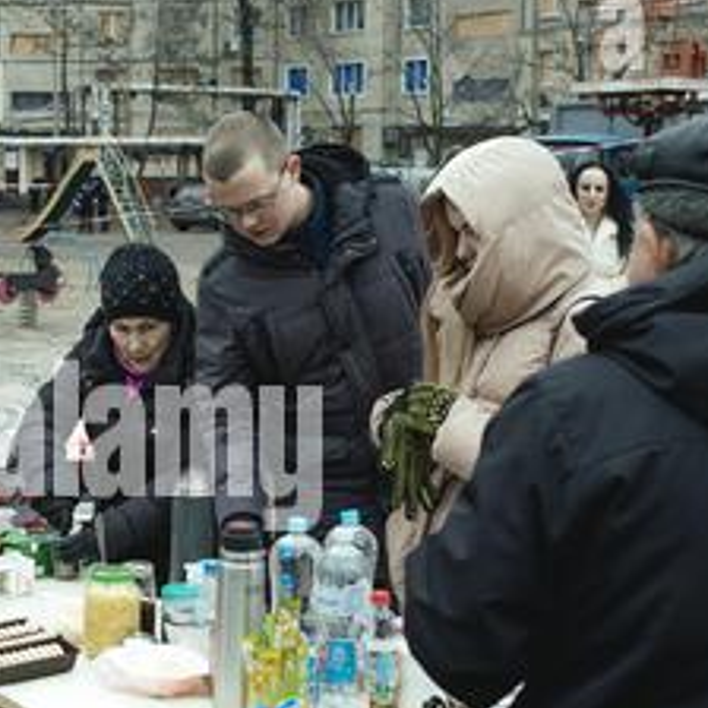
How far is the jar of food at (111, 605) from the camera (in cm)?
329.3
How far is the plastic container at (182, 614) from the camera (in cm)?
323.0
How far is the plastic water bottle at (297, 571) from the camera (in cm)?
314.3
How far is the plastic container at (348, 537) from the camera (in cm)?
315.2
